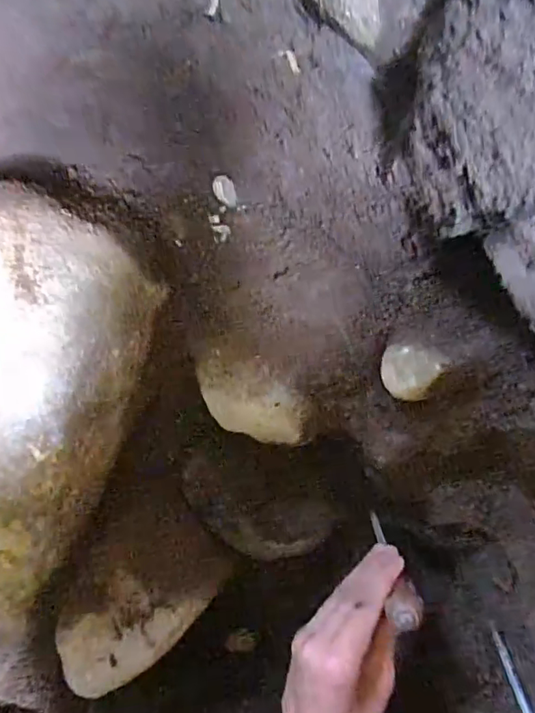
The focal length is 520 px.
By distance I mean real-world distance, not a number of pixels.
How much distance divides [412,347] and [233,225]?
0.662ft

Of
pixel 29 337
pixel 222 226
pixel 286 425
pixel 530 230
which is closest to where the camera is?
pixel 530 230

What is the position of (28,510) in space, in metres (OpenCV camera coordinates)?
(-0.179, 0.116, 0.390)

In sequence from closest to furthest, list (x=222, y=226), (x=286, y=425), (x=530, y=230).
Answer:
(x=530, y=230) < (x=286, y=425) < (x=222, y=226)

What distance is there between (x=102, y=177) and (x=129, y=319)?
161 millimetres

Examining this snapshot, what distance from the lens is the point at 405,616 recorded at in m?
0.334

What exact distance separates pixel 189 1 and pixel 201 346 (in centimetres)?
27.2

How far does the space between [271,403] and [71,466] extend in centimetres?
16.5

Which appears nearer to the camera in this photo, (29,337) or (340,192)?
(29,337)

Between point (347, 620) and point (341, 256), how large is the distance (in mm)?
280

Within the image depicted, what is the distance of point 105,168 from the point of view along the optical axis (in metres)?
0.487

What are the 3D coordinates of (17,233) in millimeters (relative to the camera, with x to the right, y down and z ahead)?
(-172, -85, 358)

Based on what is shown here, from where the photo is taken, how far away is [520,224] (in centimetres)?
29.3

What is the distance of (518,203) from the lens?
295 millimetres

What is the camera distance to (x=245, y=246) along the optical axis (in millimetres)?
476

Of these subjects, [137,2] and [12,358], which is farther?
[137,2]

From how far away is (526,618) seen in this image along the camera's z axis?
0.455m

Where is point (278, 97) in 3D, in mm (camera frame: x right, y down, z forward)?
(9, -205, 411)

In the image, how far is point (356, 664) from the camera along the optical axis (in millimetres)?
331

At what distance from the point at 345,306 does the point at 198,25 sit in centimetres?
25.3

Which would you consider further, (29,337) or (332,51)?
(332,51)

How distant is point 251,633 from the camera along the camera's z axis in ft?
1.843

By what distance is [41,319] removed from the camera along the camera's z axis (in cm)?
34.5
